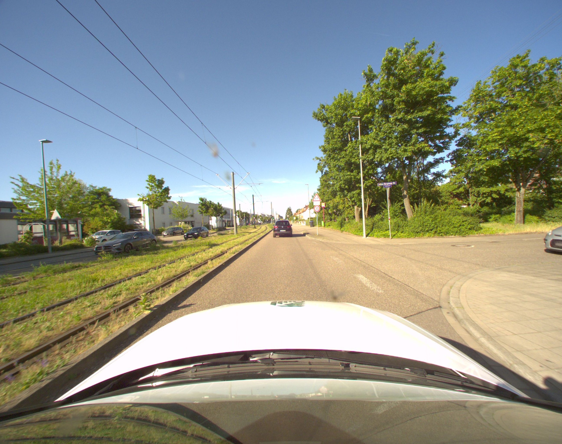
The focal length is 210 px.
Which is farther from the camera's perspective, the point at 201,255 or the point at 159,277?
the point at 201,255

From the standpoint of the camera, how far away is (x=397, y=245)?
11.4 m

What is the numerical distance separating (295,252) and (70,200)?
2164cm

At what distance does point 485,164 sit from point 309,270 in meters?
14.6

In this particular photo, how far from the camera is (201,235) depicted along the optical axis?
1033 inches

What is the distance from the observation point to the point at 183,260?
27.5 ft

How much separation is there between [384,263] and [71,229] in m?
37.5

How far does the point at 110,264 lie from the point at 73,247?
13517 millimetres

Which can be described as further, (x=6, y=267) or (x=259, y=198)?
(x=259, y=198)

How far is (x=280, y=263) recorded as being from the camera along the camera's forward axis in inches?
299

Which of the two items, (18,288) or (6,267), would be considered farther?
(6,267)

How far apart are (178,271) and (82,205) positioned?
1984 centimetres

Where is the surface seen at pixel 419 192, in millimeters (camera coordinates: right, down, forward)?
(11735, -2402, 18318)

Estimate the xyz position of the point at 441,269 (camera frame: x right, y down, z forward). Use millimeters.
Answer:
(4548, 1407, 6110)

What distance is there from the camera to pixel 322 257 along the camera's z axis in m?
8.73

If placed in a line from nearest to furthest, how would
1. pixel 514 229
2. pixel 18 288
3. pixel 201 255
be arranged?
pixel 18 288 → pixel 201 255 → pixel 514 229

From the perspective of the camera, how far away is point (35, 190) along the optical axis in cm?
1758

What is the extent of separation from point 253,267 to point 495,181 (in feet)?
61.9

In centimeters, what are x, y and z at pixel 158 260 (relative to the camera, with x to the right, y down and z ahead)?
(-538, 166, 895)

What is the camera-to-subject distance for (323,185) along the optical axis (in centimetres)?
2638

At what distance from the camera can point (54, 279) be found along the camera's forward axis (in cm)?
641

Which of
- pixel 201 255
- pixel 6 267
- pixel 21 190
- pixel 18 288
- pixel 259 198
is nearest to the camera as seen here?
pixel 18 288

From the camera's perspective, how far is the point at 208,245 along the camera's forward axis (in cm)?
1383
